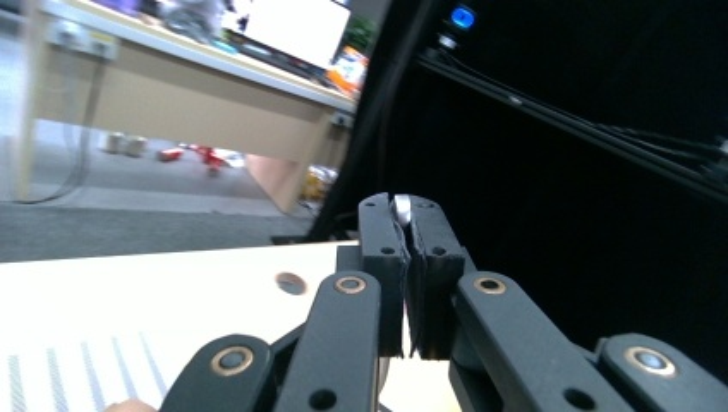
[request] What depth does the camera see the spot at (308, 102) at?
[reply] 1863 mm
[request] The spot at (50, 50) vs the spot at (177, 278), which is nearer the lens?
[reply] The spot at (177, 278)
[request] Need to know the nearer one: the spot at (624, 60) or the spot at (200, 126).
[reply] The spot at (624, 60)
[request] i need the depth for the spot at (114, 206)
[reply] 1589 mm
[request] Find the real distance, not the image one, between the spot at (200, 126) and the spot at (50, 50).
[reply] 548 mm
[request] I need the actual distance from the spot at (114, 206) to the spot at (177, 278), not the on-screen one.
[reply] 1427 mm
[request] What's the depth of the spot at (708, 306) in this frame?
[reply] 967 mm
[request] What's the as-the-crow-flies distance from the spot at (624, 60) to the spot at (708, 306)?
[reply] 716 mm
